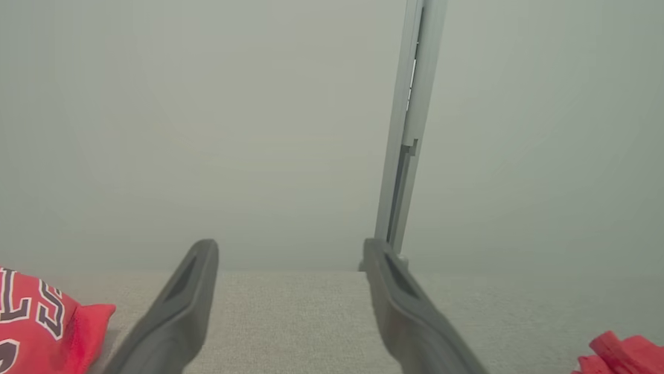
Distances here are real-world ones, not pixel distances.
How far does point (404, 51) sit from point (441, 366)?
67.9cm

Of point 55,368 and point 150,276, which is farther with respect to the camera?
point 150,276

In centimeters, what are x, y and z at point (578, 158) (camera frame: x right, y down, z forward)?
(51.7, -6.1, 81.8)

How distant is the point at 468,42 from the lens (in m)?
0.69

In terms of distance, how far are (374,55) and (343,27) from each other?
7.3cm

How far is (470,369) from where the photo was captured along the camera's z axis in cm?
6.4

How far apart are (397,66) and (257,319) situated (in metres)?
0.52

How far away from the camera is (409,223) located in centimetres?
79.2

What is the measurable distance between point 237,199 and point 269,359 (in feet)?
1.43

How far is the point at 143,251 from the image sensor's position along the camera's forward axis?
680mm

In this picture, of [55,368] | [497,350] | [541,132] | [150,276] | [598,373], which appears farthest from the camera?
[541,132]

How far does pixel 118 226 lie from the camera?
65.4cm

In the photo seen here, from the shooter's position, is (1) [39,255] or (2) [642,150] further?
(2) [642,150]

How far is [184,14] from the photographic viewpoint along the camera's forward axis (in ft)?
1.89

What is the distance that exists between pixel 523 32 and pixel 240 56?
20.37 inches

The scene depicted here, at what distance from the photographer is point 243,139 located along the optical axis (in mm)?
659

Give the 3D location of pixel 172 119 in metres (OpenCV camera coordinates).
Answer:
(-0.282, -0.119, 0.621)

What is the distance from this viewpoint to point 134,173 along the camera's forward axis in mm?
632

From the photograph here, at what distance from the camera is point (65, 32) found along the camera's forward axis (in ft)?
1.78

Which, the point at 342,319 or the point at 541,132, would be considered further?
the point at 541,132

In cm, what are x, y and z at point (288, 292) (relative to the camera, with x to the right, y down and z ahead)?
(-4.9, 11.7, 40.1)

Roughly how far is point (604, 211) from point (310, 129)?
70.7 centimetres

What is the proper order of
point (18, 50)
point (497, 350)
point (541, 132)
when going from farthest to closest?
point (541, 132) → point (18, 50) → point (497, 350)
